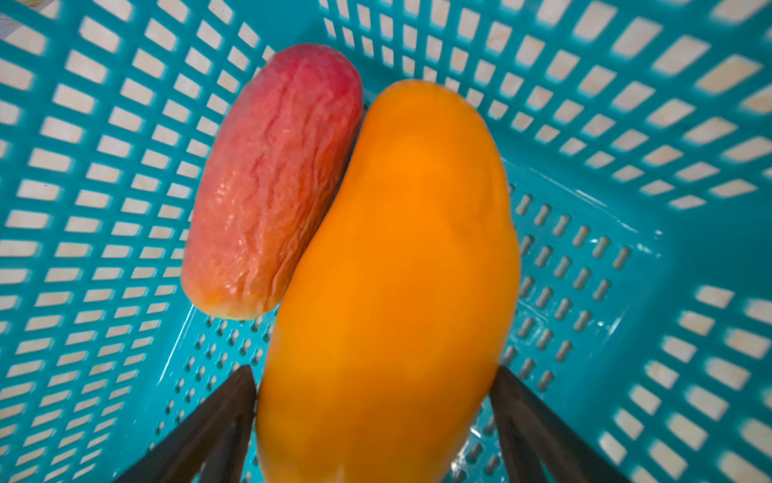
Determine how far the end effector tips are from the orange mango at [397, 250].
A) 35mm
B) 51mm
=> B
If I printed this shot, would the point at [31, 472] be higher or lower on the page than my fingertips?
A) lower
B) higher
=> A
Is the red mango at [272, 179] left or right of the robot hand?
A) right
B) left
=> B
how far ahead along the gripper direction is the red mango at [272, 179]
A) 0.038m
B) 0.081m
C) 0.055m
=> A
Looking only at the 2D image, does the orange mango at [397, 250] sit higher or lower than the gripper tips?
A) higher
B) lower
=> A
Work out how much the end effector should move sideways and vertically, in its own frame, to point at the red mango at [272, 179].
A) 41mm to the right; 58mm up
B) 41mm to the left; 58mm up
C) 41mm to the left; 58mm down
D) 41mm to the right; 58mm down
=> B
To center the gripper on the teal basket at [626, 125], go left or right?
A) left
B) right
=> B
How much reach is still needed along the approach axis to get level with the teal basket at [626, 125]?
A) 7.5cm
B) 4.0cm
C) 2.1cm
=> B
